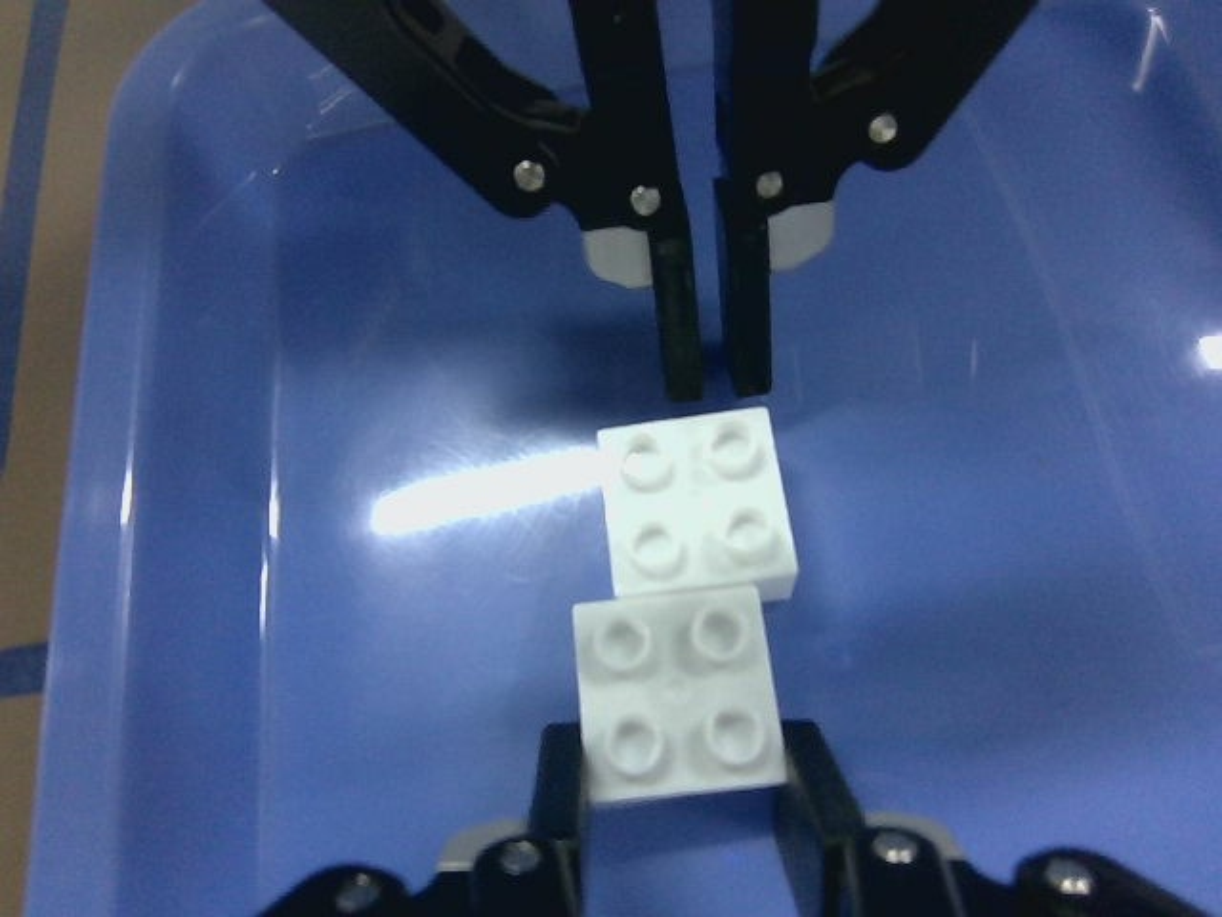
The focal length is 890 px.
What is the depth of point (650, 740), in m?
0.14
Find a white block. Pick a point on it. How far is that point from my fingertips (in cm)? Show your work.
Where the fingertips would meet: at (680, 778), depth ≈ 16.0 cm
White block: at (680, 721), depth ≈ 13.9 cm
Forward = object depth - fingertip depth = 13.9 - 16.0 = -2.1 cm
Right of the fingertips ≈ -0.2 cm
Down from the fingertips ≈ -1.7 cm
Total distance = √(forward² + right² + down²) = √((-2.1)² + (-0.2)² + (-1.7)²) = 2.7 cm
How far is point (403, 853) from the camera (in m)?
0.16
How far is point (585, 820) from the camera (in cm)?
12.4
